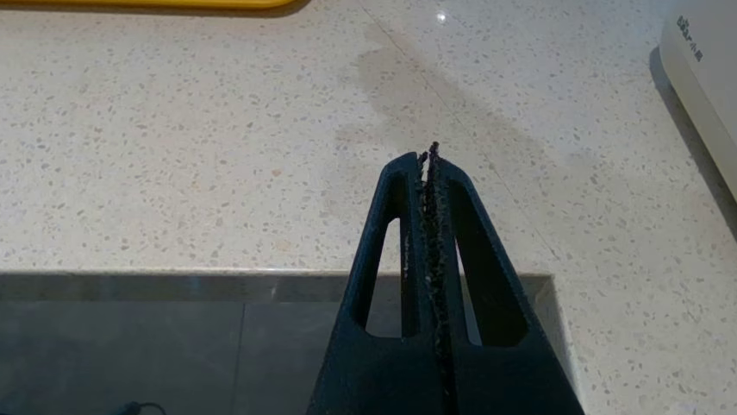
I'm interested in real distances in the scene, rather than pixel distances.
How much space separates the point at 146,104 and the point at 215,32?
2.92 inches

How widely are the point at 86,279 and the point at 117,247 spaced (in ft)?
0.072

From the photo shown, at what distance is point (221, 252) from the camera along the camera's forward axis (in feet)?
0.940

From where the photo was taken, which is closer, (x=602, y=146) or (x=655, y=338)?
(x=655, y=338)

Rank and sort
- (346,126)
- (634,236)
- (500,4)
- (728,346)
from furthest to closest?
(500,4)
(346,126)
(634,236)
(728,346)

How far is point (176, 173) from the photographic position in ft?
1.020

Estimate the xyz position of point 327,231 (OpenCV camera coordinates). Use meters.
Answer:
(-0.022, 0.013, 0.296)

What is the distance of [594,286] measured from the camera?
286 mm

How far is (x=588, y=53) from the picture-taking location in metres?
0.379

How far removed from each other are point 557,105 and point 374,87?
117 mm

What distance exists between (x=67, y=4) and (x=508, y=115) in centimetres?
30.9

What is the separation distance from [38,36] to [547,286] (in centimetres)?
35.8

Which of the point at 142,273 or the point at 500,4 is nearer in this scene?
the point at 142,273

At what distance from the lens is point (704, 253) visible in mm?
299

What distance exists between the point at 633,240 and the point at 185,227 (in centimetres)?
24.2

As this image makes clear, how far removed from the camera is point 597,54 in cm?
37.8

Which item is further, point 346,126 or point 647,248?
point 346,126

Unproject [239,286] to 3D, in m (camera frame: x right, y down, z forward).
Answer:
(-0.068, 0.041, 0.291)

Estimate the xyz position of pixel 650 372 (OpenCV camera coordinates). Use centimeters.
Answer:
(13.4, 7.8, 26.3)

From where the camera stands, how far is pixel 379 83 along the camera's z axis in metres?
0.354

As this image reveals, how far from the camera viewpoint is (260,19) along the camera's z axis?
0.382 metres

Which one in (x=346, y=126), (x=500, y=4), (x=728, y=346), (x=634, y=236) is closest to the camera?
(x=728, y=346)

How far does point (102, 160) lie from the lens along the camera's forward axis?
31.4cm
